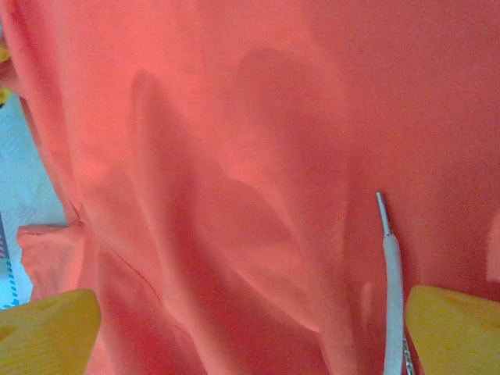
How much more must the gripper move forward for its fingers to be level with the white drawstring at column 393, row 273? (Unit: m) ~0.026 m
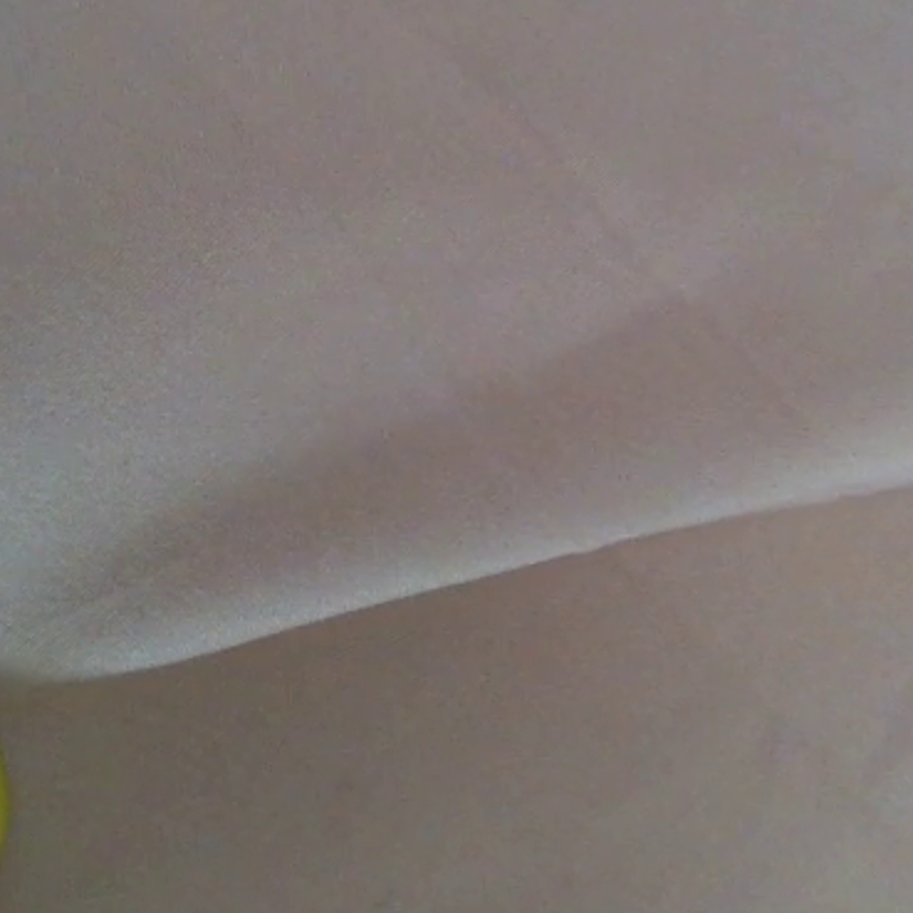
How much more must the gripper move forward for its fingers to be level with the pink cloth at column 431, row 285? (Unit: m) ~0.038 m
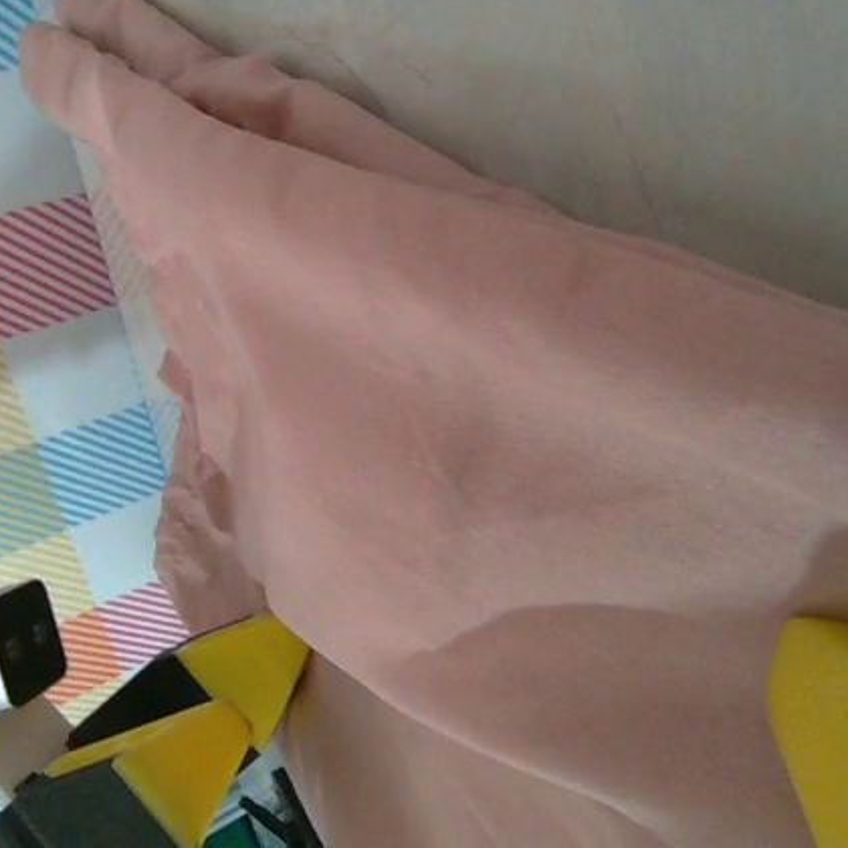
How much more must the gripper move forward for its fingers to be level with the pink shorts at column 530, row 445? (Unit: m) ~0.032 m
